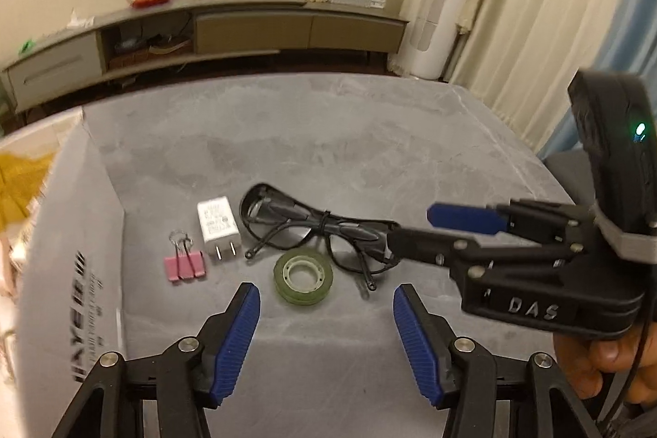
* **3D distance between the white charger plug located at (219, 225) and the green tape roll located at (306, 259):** 8.0 centimeters.
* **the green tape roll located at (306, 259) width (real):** 4.9 centimeters.
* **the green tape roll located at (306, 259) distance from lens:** 24.1 centimeters.
